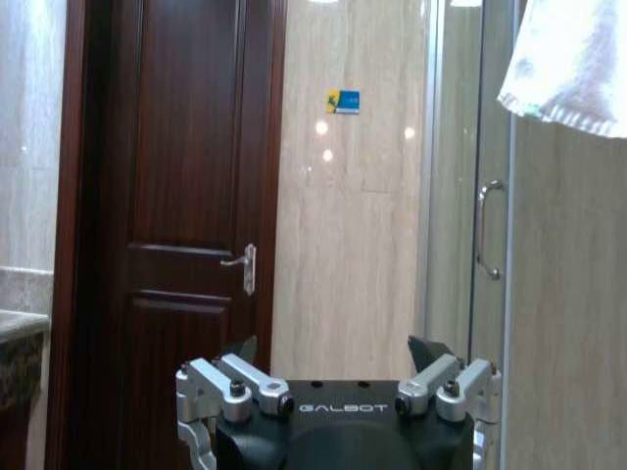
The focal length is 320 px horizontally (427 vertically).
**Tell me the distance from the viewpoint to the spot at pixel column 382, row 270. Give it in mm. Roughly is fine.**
1176 mm or so.

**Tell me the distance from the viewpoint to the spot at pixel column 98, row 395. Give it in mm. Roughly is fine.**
1314 mm or so.

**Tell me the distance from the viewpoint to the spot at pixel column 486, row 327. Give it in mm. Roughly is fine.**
731 mm or so.

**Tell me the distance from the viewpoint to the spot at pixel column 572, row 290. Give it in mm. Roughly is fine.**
1168 mm or so.

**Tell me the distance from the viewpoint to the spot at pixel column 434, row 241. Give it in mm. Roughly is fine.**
1123 mm or so.

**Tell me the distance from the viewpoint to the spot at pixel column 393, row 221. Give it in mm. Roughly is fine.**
1179 mm or so.

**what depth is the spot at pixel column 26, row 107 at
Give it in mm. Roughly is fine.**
The camera is 1242 mm from the spot at pixel column 26, row 107.

